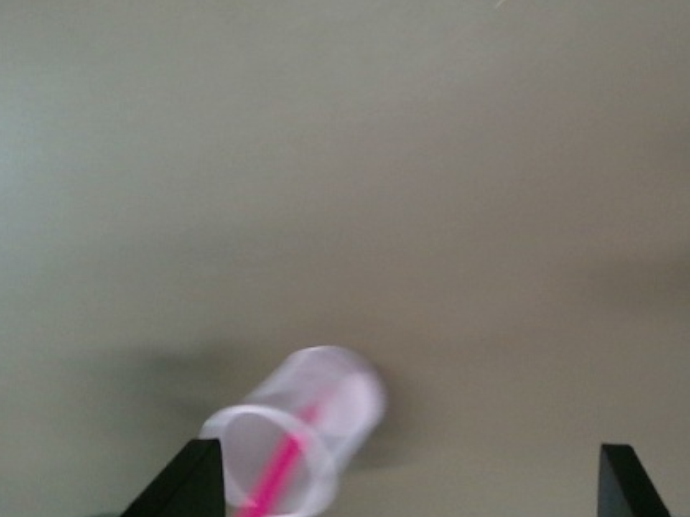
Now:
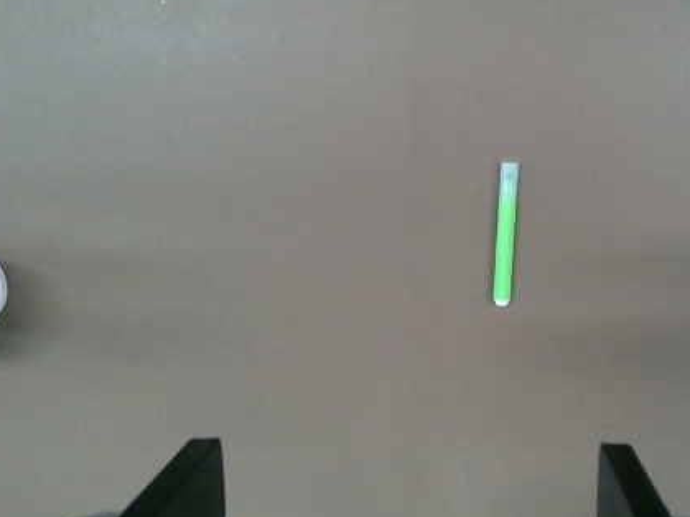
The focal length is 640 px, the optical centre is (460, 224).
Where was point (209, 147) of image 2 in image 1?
[600, 174]
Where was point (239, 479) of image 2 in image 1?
out of view
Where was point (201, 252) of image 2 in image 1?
[609, 315]
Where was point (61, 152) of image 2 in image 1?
[412, 218]
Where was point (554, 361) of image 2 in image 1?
out of view
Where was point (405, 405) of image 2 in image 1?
out of view
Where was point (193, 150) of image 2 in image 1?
[578, 183]
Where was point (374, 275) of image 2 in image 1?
out of view
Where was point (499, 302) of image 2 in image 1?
out of view
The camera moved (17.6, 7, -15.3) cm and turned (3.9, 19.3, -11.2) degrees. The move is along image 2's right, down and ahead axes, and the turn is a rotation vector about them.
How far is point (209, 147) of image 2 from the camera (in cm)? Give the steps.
In image 1: (600, 174)
Lens distortion: small
Without the rotation = (600, 174) rotated by (-3.9, -19.3, 11.2) degrees = (386, 225)
Disparity in x = 386 − 209 = 177 px
Pixels from centre = 386 − 460 = -74 px
Depth = (focal length × move right − pixels from centre × move ahead) ÷ disparity = (640 × 17.6 − (-74) × (-15.3)) ÷ 177 = (11264 − 1132.2) ÷ 177 = 10131.8 ÷ 177 = 57.2 cm
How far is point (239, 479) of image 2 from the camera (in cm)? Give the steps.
In image 1: out of view, so can't triangulate
Depth ≈ 63.3 cm
